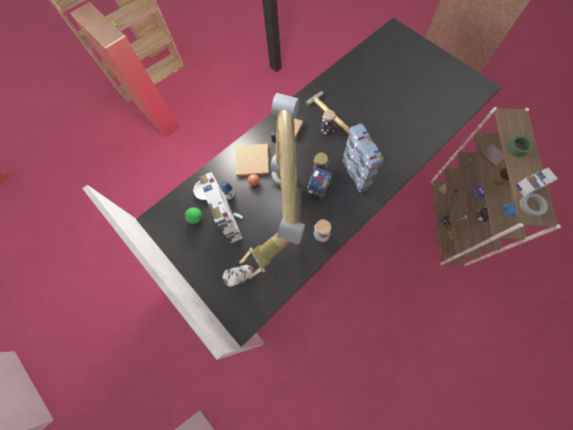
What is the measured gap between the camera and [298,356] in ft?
7.02

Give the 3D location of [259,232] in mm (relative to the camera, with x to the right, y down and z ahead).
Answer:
(-126, 79, 1508)

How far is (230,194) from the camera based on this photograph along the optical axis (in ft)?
5.00

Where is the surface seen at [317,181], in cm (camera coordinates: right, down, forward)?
(14.4, -15.7, 148.5)

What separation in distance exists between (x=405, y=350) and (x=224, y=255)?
1447mm

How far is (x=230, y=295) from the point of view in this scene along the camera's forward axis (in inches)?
55.66

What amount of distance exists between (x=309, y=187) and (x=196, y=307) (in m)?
0.72

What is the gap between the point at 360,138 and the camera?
1.32 m

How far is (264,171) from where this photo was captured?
5.212 feet

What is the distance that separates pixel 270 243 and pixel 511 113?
1.50 meters

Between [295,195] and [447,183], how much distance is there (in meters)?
1.56

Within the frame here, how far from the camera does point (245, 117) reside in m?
2.82

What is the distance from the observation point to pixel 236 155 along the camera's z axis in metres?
1.63

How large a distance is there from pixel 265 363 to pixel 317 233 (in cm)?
120.4

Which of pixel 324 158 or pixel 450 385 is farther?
pixel 450 385

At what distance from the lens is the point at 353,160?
1474 millimetres

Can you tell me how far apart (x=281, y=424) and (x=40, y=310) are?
1857 millimetres

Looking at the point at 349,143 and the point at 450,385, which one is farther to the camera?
the point at 450,385

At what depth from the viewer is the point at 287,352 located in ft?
7.06

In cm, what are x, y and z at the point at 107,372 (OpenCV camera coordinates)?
(-118.4, 103.9, 215.9)
